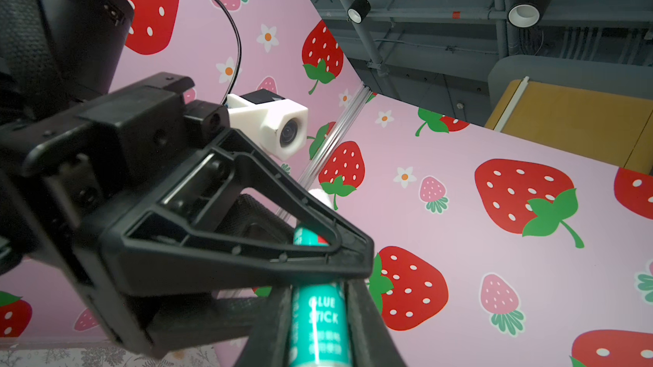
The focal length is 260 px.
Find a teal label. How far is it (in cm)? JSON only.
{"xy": [320, 342], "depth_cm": 7.2}
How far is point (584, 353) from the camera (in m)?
0.410
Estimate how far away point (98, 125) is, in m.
0.084
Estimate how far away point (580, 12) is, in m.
1.436
